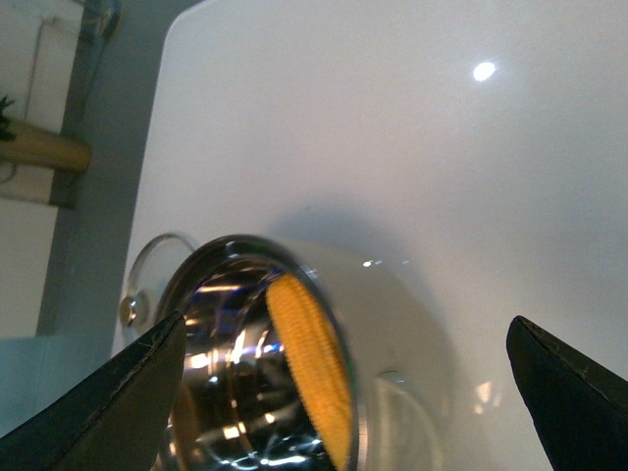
Where in the image do you see the pot, and how far from the camera (in centimeters)?
Answer: 352,413, 22.5 cm
Give the pixel coordinates of the corn.
Answer: 309,377
Who's closer to the camera, the spot at 201,332 or the spot at 557,394? Answer in a sentence.
Answer: The spot at 557,394 is closer to the camera.
